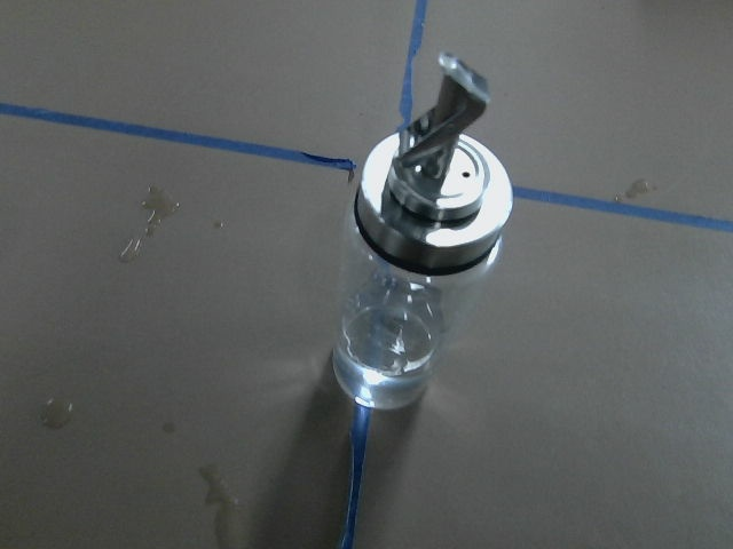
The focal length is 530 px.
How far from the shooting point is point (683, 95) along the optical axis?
18.11 inches

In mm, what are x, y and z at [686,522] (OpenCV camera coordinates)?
(176, 138, 291)

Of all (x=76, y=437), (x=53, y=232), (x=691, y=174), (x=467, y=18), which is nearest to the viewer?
(x=76, y=437)

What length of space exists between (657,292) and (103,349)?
0.356 m

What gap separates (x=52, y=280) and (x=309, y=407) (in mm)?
176

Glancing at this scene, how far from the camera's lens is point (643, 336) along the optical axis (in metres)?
0.343

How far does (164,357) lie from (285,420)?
80 mm

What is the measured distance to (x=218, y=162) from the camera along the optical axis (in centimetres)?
37.7

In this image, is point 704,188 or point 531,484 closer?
point 531,484

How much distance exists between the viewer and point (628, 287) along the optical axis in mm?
360

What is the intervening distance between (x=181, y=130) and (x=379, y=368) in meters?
0.244

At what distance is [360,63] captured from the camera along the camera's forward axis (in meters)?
0.440

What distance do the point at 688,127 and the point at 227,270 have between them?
1.283ft

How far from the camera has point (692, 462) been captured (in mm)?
307

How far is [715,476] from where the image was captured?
305 mm

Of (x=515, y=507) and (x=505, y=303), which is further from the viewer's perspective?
(x=505, y=303)

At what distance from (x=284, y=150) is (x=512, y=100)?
194 millimetres

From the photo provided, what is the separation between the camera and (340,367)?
29.2 cm

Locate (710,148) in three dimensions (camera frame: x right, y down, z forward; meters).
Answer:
(0.281, -0.102, 0.432)

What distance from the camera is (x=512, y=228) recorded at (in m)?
0.374

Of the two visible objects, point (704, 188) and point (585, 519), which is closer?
point (585, 519)

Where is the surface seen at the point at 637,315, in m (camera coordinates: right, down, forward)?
(0.178, 0.028, 0.350)

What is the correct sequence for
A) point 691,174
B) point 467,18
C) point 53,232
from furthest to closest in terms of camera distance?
point 467,18
point 691,174
point 53,232
